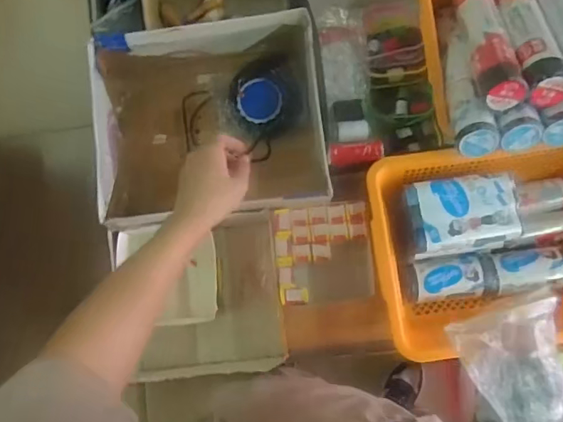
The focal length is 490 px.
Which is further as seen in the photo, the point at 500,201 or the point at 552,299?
the point at 500,201

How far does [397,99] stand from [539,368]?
51.6 centimetres

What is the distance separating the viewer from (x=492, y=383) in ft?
1.328

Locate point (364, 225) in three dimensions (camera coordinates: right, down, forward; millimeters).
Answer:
(122, 21, 720)

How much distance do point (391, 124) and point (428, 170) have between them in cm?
13.7

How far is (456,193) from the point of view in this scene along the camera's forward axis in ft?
2.284

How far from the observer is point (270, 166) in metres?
0.830

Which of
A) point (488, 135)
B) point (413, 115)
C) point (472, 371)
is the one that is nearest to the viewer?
point (472, 371)

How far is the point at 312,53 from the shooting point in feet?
2.419

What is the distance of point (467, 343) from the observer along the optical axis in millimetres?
410

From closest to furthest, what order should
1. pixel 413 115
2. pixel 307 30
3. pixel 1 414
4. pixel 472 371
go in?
1. pixel 1 414
2. pixel 472 371
3. pixel 307 30
4. pixel 413 115

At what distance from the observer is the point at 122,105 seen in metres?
0.822

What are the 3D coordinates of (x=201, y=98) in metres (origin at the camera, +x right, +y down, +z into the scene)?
(-0.149, -0.208, 0.913)

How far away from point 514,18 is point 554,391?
0.517 m

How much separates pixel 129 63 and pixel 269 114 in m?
0.247

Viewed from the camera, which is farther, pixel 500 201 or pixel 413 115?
pixel 413 115

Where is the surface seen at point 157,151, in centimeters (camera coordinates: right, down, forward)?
(-22.5, -10.7, 88.2)

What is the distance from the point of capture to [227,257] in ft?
2.631

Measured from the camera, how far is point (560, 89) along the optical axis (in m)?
0.628

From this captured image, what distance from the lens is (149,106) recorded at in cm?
85.7

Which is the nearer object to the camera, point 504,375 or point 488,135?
point 504,375

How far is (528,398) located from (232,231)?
0.493 metres

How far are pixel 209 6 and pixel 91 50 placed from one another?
25.2 centimetres
